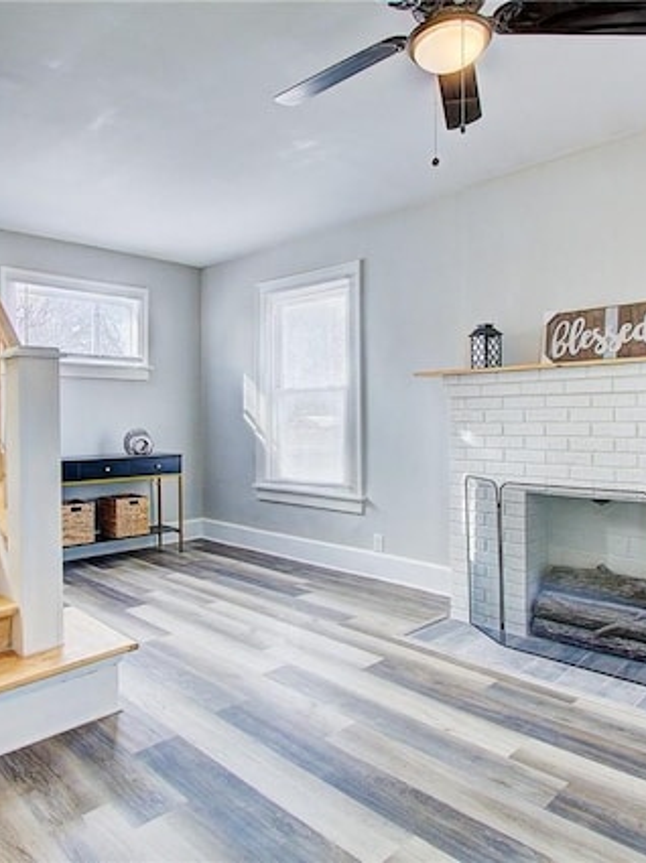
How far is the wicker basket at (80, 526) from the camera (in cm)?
453.9
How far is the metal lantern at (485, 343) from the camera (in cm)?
346.3
